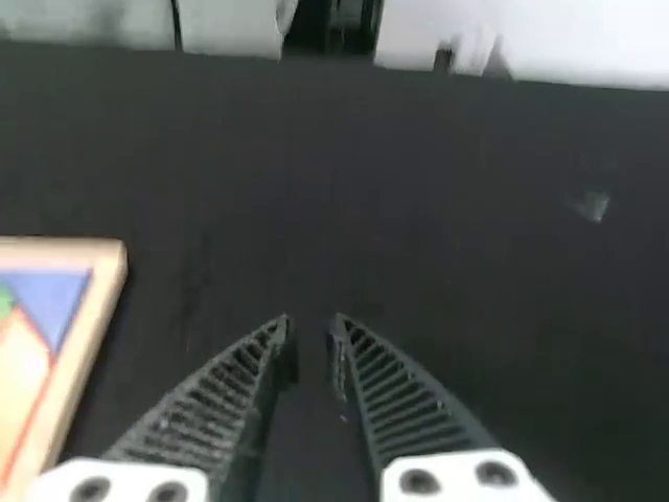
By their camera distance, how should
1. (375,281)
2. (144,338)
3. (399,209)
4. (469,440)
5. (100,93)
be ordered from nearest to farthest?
(469,440) → (144,338) → (375,281) → (399,209) → (100,93)

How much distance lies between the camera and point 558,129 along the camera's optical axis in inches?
12.46

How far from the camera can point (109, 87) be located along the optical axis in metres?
0.32

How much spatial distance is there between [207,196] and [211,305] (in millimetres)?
71

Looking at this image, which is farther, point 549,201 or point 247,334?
point 549,201

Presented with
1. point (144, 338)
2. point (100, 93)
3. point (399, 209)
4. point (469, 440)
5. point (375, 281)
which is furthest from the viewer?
point (100, 93)

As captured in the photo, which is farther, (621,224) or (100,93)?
(100,93)

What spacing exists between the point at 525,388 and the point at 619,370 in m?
0.05

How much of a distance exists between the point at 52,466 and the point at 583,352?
22.3cm

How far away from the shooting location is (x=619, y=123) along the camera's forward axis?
12.67 inches

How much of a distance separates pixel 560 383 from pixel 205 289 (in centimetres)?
16.5

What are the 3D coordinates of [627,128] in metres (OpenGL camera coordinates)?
(0.201, 0.077, -0.320)

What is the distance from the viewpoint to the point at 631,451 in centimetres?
19.0

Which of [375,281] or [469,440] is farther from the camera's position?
[375,281]

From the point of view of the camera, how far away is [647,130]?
0.32 m

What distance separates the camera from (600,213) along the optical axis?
27.1 cm

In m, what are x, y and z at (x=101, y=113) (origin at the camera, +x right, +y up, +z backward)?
(-0.145, 0.082, -0.305)

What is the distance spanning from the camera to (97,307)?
0.689ft

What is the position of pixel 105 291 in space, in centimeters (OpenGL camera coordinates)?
(-10.1, -2.2, -21.6)

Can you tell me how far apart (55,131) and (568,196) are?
31.0 cm

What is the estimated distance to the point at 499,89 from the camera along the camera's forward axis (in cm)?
34.0

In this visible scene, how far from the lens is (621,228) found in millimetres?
265

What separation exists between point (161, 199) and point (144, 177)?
0.02m
